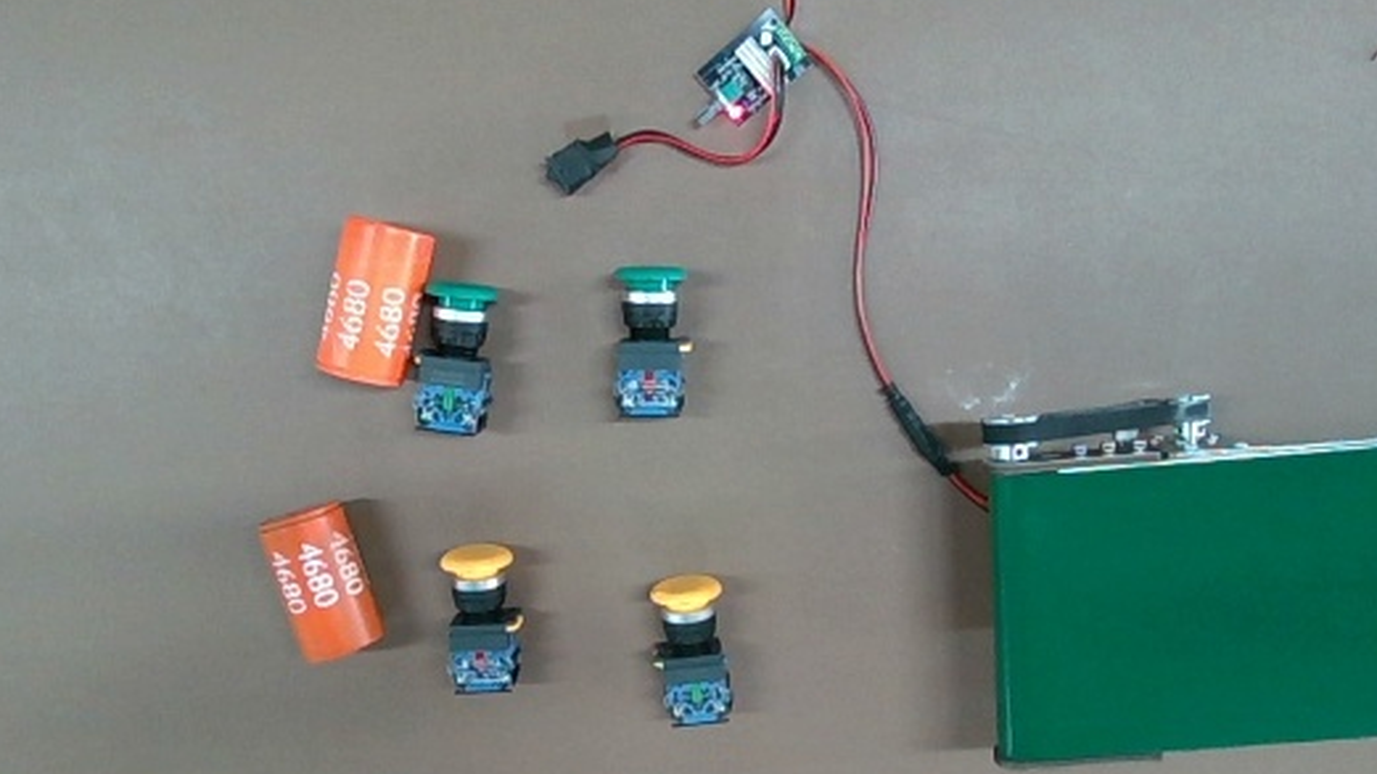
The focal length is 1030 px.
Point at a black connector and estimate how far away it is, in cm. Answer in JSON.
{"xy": [580, 159], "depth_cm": 53.2}
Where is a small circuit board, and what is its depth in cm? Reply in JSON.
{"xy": [738, 75], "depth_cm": 52.7}
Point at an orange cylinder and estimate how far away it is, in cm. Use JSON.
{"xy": [315, 563], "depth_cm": 54.4}
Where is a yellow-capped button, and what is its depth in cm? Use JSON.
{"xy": [474, 563], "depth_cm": 55.2}
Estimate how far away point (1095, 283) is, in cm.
54.6
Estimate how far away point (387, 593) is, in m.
0.585
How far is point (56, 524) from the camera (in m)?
0.580
